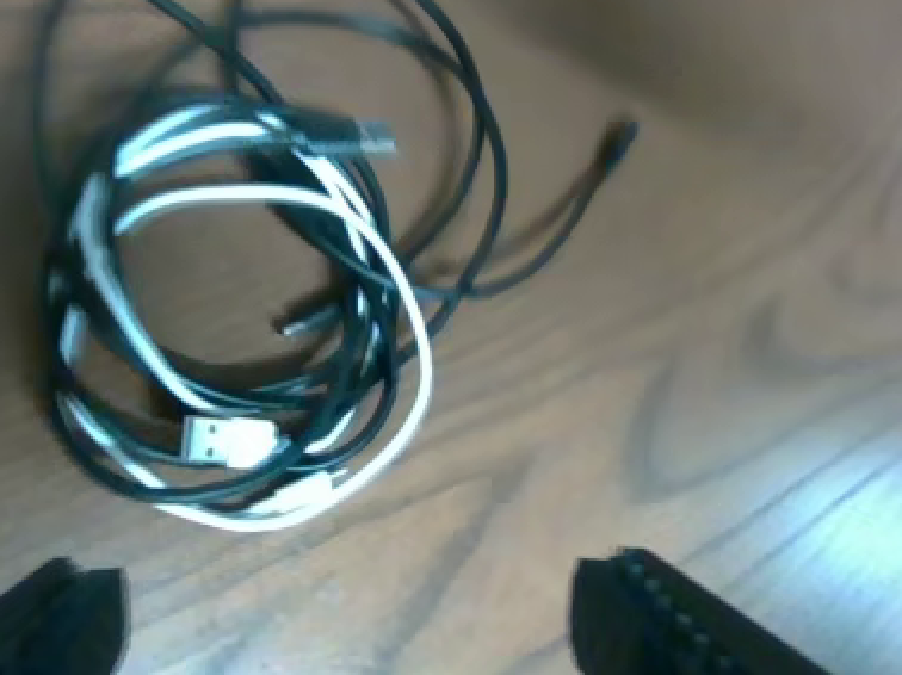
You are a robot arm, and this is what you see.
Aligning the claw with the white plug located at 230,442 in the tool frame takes 0.03 metres left and 0.06 metres down.
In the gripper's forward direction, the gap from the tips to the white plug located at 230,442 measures 0.11 metres.
